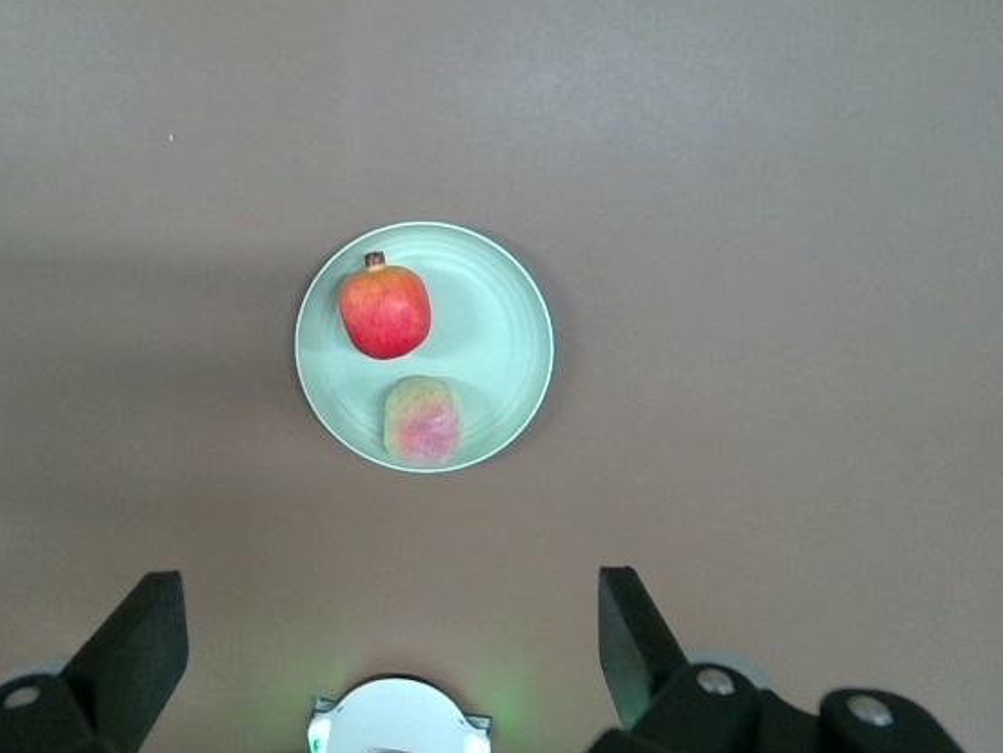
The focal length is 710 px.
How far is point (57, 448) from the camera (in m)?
0.68
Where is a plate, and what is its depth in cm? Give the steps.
Pixel: (489, 346)
Edges: (295, 347), (553, 347)
Size in pixels = 553 − 295 = 258 px
True size ≈ 22.8 cm
Depth = focal length × true size / size in pixels = 710 × 22.8 / 258 = 62.7 cm
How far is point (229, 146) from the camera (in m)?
0.61
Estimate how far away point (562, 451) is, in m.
0.66
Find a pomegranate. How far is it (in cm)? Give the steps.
Pixel: (384, 304)
Edges: (348, 280), (422, 339)
Size in pixels = √((422 − 348)² + (339 − 280)²) = 95 px
True size ≈ 7.6 cm
Depth = focal length × true size / size in pixels = 710 × 7.6 / 95 = 56.8 cm
